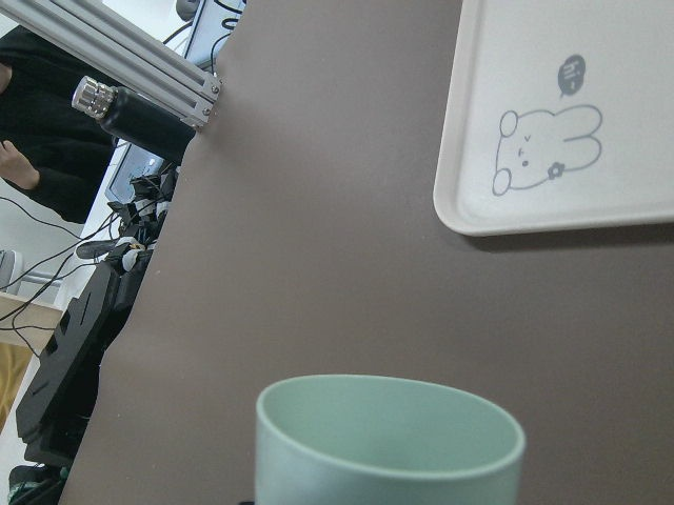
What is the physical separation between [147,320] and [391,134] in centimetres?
36.7

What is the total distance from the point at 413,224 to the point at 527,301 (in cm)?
10.3

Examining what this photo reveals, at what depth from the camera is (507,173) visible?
0.31 metres

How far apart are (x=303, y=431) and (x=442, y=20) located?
355 millimetres

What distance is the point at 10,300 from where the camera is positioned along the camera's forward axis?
1.05m

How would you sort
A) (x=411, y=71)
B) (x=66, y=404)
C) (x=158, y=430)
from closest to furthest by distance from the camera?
(x=411, y=71)
(x=158, y=430)
(x=66, y=404)

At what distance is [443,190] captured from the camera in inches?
13.05

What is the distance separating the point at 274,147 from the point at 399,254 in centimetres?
22.8

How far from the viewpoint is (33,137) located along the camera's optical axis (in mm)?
1332

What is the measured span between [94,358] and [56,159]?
93.5cm

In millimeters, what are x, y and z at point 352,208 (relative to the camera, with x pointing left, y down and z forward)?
(-12, -38, 398)

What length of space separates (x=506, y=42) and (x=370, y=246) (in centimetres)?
17.3

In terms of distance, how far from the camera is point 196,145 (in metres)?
0.65

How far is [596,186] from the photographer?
10.47 inches

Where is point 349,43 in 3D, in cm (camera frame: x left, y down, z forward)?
(-1.1, -20.9, 48.2)

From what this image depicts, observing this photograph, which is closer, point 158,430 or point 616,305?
point 616,305

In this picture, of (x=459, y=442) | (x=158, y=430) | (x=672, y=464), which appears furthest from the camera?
(x=158, y=430)

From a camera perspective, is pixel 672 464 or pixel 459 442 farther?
pixel 672 464

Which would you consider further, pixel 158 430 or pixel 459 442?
pixel 158 430

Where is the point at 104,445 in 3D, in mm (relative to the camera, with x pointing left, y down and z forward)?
(261, 214, 549)

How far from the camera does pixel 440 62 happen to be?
0.38 meters

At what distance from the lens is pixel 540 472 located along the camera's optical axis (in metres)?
0.24

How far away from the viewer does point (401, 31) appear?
0.43m
